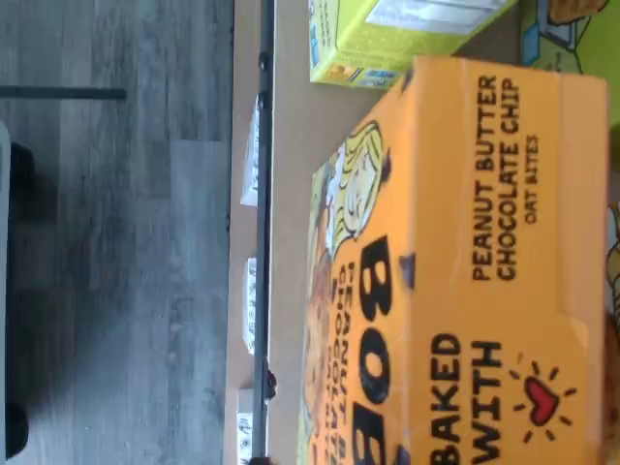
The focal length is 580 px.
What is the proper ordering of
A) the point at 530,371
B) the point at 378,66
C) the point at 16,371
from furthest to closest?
the point at 16,371 > the point at 378,66 > the point at 530,371

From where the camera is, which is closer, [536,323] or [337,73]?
[536,323]

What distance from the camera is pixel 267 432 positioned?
0.27 metres

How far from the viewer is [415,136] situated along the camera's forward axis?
5.23 inches

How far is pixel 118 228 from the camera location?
0.95m

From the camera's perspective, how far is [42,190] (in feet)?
3.06

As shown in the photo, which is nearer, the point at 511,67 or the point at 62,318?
the point at 511,67

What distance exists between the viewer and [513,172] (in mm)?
133

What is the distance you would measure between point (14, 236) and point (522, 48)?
2.795 ft

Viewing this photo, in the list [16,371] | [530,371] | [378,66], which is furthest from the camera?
[16,371]

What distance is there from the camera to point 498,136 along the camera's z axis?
134mm

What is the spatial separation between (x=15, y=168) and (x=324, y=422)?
2.636 feet

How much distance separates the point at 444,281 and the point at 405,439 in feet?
0.12

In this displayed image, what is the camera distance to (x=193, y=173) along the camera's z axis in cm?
97.8

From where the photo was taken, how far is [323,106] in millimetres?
283

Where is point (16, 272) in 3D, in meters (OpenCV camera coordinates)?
(-0.469, 0.046, 0.916)

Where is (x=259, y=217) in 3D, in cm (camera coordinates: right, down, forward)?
(-3.3, -1.4, 32.7)

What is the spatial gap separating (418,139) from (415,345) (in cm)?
4.6

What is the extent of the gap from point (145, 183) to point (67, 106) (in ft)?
0.57

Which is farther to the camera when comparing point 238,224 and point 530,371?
point 238,224

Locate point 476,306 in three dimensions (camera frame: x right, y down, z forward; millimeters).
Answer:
(35, 14, 129)

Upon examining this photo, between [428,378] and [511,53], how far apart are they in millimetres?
227

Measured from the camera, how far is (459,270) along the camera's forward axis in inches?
5.11
